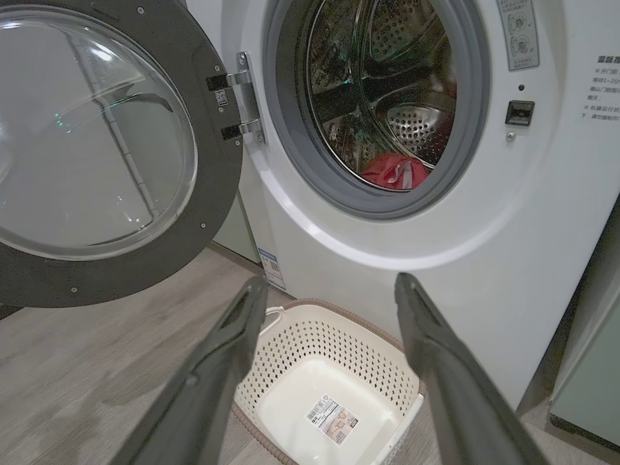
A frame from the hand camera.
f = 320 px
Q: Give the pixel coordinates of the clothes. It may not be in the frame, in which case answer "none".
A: x=393, y=171
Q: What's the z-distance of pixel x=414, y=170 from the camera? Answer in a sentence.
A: The estimated depth of pixel x=414, y=170 from the camera is 579 mm.
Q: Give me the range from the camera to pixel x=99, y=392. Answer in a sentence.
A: Along the camera's viewing axis, pixel x=99, y=392 is 680 mm out.
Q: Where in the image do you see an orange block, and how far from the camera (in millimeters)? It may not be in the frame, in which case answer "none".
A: none
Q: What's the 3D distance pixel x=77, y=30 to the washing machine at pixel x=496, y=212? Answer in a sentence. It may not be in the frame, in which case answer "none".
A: The straight-line distance between pixel x=77, y=30 and the washing machine at pixel x=496, y=212 is 514 mm.
